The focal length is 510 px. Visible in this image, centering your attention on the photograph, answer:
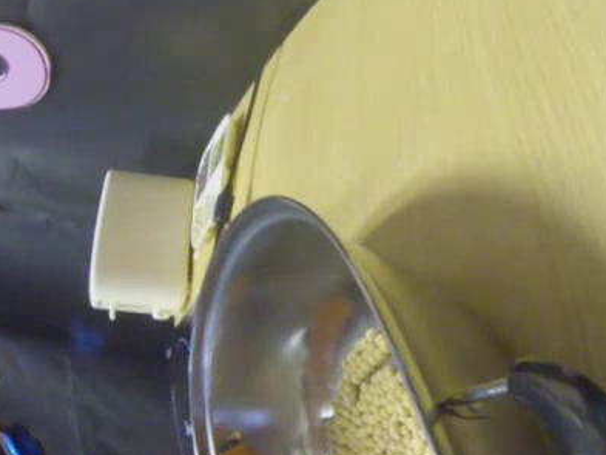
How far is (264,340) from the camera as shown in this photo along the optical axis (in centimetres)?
30.2

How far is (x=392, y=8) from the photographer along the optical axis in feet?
1.105

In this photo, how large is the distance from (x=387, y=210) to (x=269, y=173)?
246mm

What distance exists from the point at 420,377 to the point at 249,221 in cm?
16.1

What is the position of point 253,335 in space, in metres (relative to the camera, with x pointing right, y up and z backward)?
(-0.034, -0.072, -0.303)

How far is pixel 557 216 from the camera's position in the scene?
6.27 inches

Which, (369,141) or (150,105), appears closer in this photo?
(369,141)

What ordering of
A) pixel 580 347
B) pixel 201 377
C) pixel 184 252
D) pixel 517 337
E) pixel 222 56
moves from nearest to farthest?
pixel 580 347, pixel 517 337, pixel 201 377, pixel 222 56, pixel 184 252

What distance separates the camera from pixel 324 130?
383 millimetres

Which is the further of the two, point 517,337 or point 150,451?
point 150,451

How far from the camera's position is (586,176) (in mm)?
150

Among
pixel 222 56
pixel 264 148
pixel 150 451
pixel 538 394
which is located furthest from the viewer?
pixel 150 451

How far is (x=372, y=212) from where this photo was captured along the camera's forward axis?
0.285m

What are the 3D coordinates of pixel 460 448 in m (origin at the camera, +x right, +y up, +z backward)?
(0.029, -0.052, -0.090)

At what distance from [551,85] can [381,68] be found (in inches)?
6.37

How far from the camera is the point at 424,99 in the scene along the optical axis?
26.0cm

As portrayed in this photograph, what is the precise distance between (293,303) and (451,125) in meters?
0.138

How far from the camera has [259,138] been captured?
56.0 cm

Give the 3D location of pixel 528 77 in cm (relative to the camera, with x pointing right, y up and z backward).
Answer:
(8.9, 7.5, -18.9)

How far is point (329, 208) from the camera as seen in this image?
0.342 metres

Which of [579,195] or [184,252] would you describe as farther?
[184,252]

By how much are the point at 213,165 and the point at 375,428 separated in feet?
1.710

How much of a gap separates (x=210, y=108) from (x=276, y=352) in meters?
0.530
